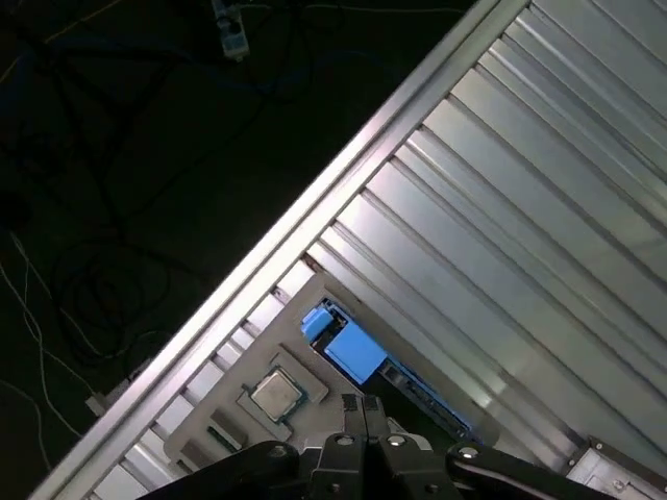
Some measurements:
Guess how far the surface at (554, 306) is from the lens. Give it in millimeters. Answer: about 373 mm
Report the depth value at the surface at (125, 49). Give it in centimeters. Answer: about 98.0 cm
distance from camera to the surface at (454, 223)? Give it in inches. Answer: about 14.7 in
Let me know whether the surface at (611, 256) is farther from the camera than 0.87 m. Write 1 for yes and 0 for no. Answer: 0
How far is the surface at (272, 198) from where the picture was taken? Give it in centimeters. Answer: about 118.8 cm
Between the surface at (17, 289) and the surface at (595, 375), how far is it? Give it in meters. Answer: about 1.405 m
